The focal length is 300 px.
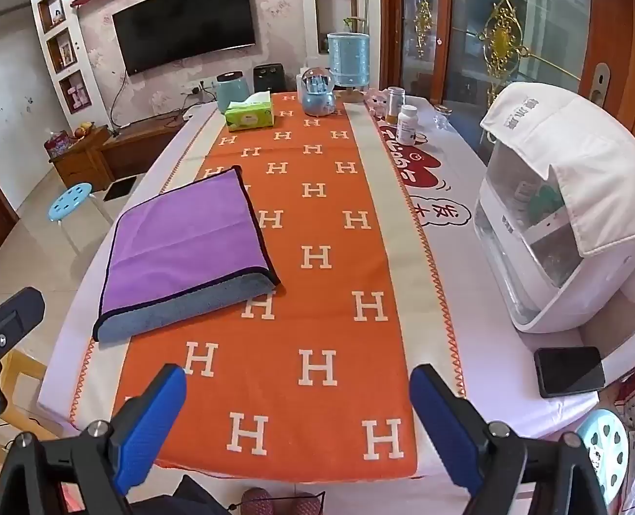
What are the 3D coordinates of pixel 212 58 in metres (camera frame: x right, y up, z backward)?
(-0.804, 1.629, -1.898)

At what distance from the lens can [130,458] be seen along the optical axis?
57 millimetres

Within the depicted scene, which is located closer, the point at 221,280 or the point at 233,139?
the point at 221,280

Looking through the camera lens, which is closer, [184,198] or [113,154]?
[184,198]

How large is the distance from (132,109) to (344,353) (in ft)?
9.357

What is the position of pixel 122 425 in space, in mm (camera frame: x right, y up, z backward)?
(-57, -49, -64)

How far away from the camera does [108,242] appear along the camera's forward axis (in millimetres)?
509

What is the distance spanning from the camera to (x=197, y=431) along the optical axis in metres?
0.281

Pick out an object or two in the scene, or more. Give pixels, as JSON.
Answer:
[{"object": "white appliance", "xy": [575, 231]}, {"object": "black phone", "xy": [569, 371]}]

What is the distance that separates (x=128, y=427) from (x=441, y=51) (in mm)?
1207

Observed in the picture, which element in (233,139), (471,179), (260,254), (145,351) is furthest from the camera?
(233,139)

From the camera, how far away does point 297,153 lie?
0.686 meters

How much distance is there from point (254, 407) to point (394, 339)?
0.192 meters

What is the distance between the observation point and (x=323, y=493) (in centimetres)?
77.3

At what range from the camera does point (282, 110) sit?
0.907 m

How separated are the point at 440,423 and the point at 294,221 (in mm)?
458

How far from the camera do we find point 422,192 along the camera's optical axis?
0.579 metres

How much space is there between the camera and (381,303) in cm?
40.1
